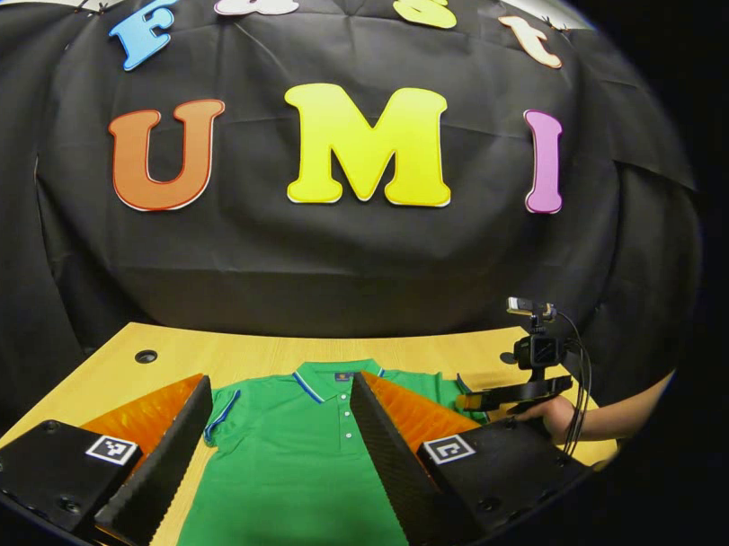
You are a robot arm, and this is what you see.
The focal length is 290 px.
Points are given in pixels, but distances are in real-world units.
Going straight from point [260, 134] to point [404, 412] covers 58.5 centimeters.
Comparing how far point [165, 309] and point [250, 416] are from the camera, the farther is point [165, 309].
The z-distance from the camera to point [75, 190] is 40.1 centimeters.
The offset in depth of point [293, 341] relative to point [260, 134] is 12.5 centimeters.
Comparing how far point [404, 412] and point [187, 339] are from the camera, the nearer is point [404, 412].
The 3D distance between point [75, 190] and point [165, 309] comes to 43.4 centimeters.
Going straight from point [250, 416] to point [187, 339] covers 29.2 centimeters.
